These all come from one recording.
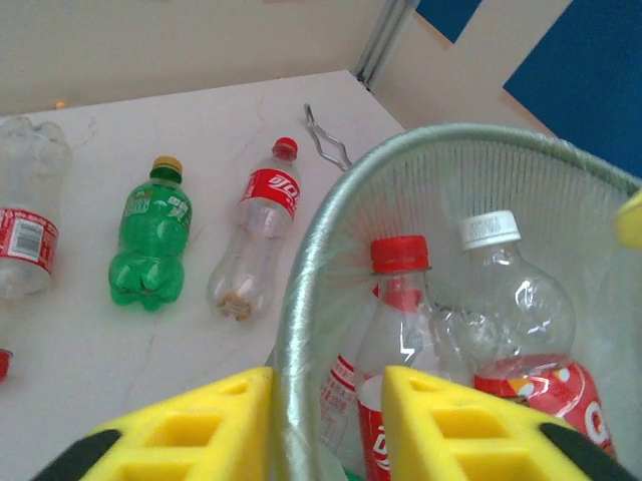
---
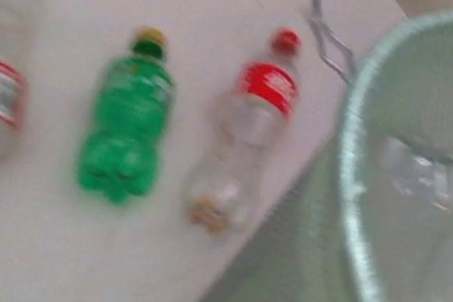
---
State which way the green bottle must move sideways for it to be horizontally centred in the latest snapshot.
right
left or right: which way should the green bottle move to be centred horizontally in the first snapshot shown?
right
